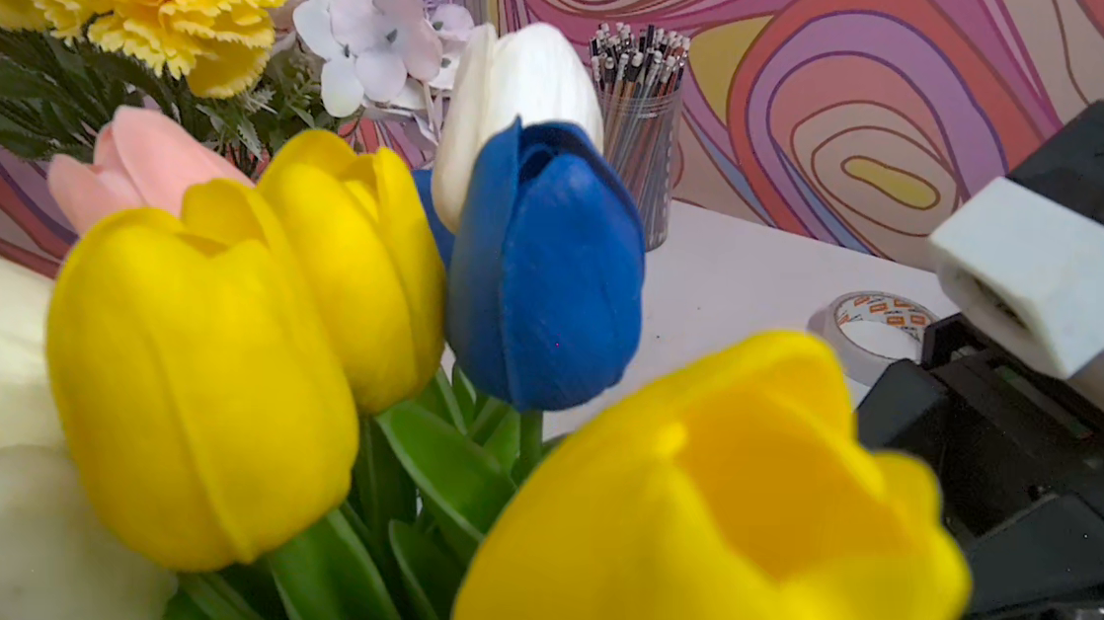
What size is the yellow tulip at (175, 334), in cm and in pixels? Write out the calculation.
Physical span: about 4.1 cm
Edges: (127, 211), (262, 553)
Apparent span = sqrt((262 - 127)^2 + (553 - 211)^2) = 368 px
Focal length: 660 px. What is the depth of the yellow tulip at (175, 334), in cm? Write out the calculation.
Distance = focal length * physical span / apparent span = 660 * 4.1 / 368 = 7.4 cm
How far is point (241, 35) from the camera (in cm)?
18.8
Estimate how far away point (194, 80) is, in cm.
19.0
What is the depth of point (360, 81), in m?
0.259
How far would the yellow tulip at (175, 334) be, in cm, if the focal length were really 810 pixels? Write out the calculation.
Distance = focal length * physical span / apparent span = 810 * 4.1 / 368 = 9.0 cm
